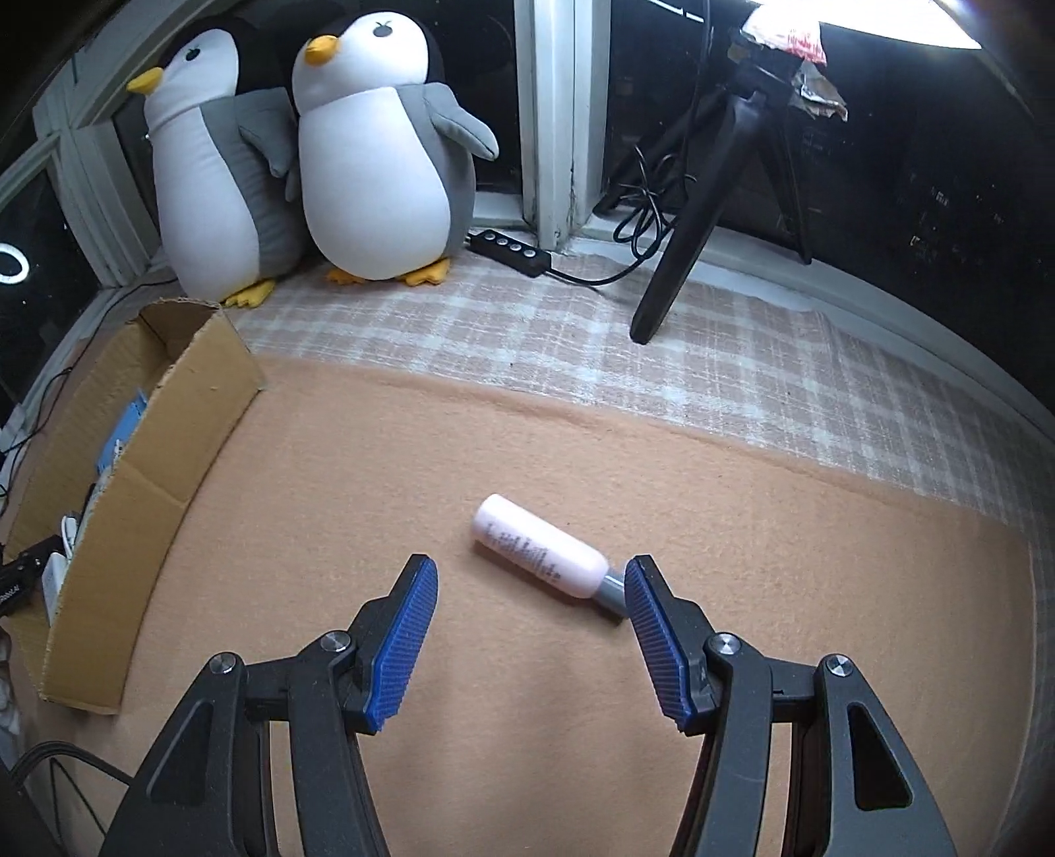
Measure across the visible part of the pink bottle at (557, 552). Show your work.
Physical size ≈ 2.0 cm
Edges: (541, 581), (568, 534)
Size in the image = √((568 − 541)² + (581 − 534)²) = 54 px
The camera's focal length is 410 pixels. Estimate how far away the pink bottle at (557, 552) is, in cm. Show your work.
Distance from the camera = focal length × physical size ÷ size in the image = 410 × 2.0 ÷ 54 = 15.2 cm
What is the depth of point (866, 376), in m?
0.220
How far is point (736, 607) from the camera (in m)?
0.149
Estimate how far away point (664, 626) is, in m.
0.084
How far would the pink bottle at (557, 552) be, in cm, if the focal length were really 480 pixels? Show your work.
Distance from the camera = focal length × physical size ÷ size in the image = 480 × 2.0 ÷ 54 = 17.8 cm
